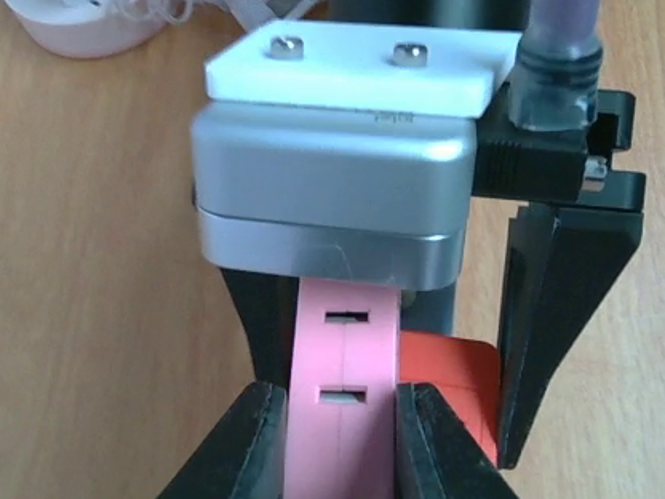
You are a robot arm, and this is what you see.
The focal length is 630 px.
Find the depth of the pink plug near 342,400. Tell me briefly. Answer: Roughly 0.096 m.
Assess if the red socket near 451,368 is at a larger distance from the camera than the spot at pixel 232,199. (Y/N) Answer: Y
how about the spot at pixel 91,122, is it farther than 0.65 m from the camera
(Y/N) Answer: N
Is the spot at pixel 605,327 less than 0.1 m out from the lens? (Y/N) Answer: N
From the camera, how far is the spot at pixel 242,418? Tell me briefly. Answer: Somewhere near 0.082 m.
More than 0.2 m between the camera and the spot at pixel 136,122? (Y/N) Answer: Y
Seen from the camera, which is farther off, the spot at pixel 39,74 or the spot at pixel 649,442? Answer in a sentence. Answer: The spot at pixel 39,74 is the farther one.
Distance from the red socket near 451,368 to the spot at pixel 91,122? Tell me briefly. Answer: About 0.240 m, straight-line.
